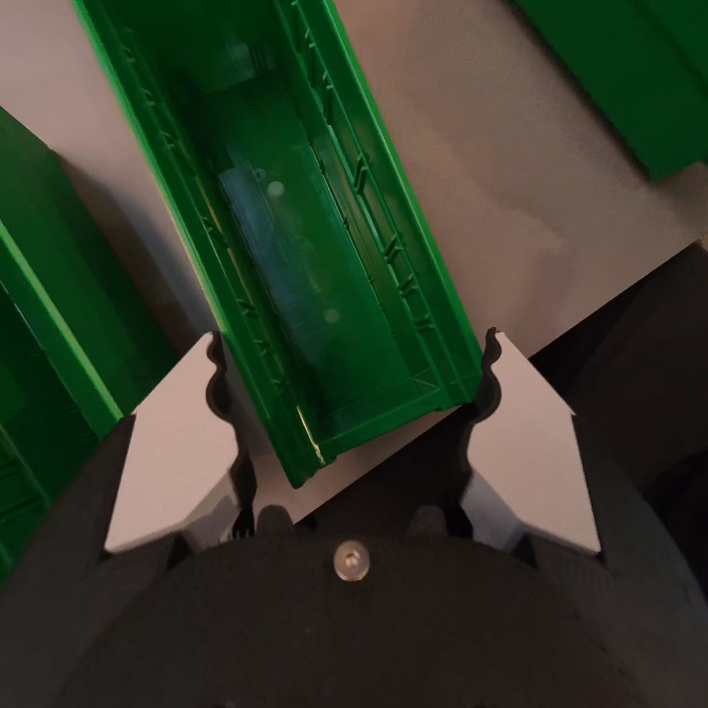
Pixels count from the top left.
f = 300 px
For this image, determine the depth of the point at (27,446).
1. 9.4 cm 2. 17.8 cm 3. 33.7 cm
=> 2
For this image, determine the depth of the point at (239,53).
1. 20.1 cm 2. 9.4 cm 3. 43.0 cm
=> 1
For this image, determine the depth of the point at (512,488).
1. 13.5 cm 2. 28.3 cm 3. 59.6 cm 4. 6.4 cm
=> 4
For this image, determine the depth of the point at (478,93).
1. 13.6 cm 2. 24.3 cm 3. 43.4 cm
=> 2
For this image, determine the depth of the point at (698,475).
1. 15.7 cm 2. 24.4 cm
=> 2
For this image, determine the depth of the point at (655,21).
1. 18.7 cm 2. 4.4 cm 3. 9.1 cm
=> 1
